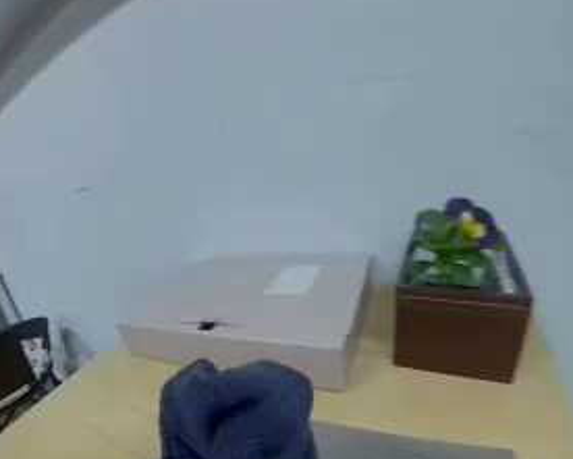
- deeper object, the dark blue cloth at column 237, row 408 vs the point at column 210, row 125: the point at column 210, row 125
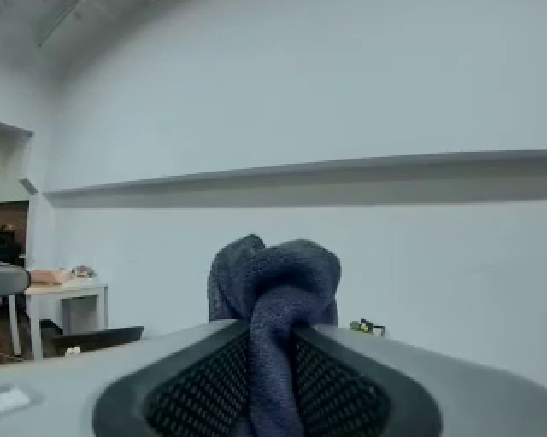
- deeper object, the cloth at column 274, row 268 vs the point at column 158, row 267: the point at column 158, row 267
